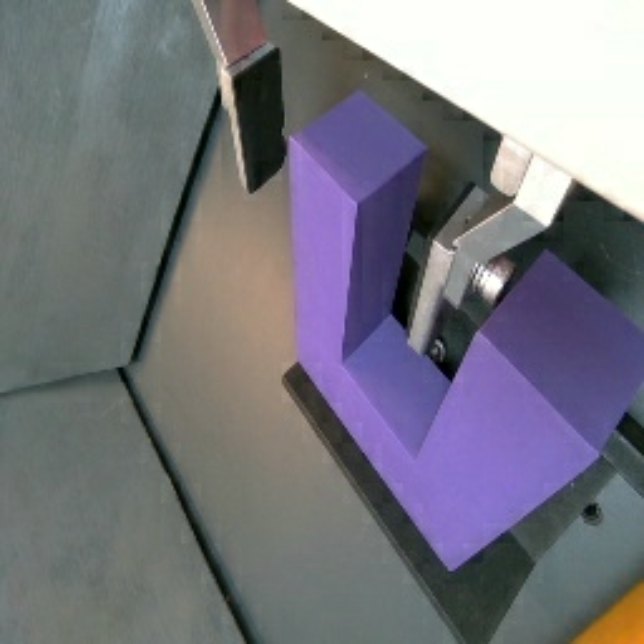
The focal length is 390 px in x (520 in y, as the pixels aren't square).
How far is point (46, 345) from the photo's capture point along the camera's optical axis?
1.075 ft

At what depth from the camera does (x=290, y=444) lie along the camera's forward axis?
9.64 inches

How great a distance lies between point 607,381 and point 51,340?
37.3 cm

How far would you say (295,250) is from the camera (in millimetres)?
149

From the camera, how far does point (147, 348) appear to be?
333 mm

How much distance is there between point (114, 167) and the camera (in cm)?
27.8

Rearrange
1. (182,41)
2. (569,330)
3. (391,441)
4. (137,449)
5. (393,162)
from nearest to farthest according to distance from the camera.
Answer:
(569,330) → (393,162) → (391,441) → (182,41) → (137,449)

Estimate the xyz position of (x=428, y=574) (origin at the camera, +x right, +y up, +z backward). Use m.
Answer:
(0.047, -0.078, -0.159)

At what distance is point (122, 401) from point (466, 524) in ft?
0.990

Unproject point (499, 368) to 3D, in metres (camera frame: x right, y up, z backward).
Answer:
(0.043, -0.008, -0.090)

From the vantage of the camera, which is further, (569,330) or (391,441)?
(391,441)

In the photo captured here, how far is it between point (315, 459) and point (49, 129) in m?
0.247

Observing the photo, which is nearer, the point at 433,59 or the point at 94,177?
the point at 433,59

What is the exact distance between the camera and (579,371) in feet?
0.282

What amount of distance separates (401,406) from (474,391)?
5.4 cm

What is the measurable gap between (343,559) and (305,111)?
7.74 inches

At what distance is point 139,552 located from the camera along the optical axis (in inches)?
11.39

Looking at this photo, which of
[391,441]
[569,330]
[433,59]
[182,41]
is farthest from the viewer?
[182,41]

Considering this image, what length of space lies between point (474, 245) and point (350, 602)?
0.183 m

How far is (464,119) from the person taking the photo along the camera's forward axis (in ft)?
0.588

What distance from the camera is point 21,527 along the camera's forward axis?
30.0cm

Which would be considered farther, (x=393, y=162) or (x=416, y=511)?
(x=416, y=511)

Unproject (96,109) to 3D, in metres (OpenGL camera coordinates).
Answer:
(-0.148, 0.108, -0.264)
